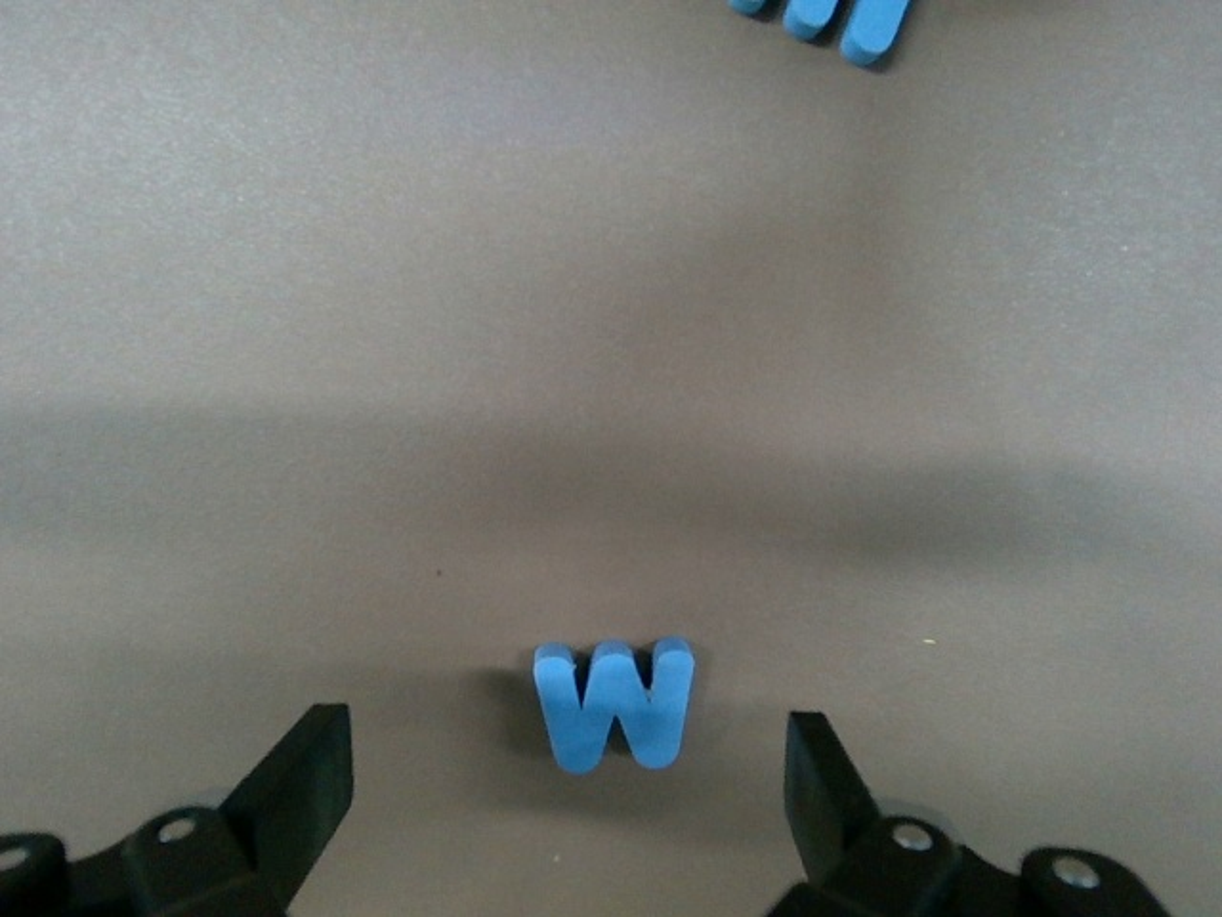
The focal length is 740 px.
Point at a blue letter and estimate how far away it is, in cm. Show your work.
Position in the image: (652, 711)
Edges: (543, 710), (686, 701)
Size in pixels = sqrt((686 - 543)^2 + (710 - 701)^2) = 143 px
Physical size ≈ 3.4 cm
Distance = focal length * physical size / size in pixels = 740 * 3.4 / 143 = 17.6 cm
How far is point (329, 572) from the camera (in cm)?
17.6
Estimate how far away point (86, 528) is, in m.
0.171
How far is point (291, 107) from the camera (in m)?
0.157
